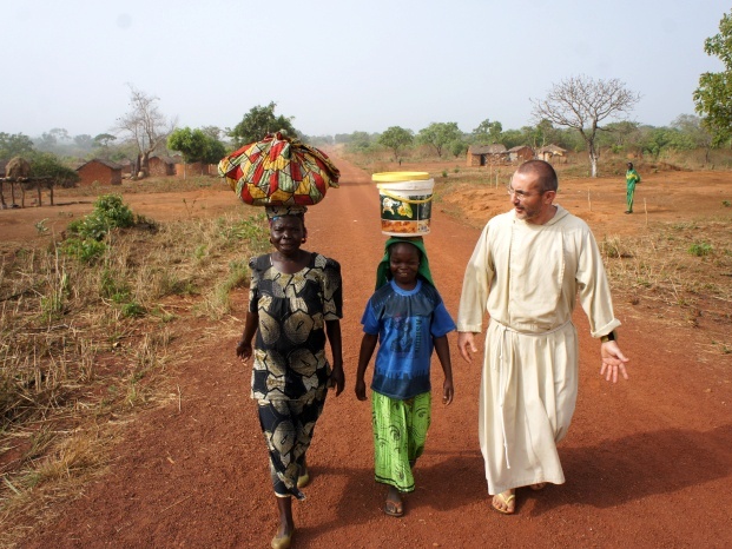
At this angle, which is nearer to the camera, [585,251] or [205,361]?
[585,251]

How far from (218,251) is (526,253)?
8091 mm

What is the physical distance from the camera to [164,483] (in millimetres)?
3336

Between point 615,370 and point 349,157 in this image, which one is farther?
point 349,157

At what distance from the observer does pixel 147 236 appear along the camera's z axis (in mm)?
11608

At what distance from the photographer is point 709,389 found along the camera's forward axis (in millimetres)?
4476

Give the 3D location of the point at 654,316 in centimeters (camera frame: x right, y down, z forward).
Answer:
(327, 47, 631)

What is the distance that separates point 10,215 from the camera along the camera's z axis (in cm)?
1934

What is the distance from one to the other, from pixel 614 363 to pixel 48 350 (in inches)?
190

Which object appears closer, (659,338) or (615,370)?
(615,370)

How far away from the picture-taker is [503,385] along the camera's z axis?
2.96m

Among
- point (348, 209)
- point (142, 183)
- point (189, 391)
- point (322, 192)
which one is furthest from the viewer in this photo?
point (142, 183)

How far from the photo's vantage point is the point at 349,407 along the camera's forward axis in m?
4.33

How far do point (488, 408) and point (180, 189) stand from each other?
2905cm

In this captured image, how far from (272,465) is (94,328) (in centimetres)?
379

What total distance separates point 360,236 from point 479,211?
18.2ft

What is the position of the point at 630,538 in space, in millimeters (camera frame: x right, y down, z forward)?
(1321, 1323, 2787)

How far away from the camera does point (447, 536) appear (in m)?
2.85

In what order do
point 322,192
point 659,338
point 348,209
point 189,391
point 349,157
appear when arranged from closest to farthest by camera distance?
point 322,192
point 189,391
point 659,338
point 348,209
point 349,157

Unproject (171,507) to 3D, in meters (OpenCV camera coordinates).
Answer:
(-1.08, 1.30, 3.12)

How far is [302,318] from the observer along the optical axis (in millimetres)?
2784

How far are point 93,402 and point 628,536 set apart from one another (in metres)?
3.81

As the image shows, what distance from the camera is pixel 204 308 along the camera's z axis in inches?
254
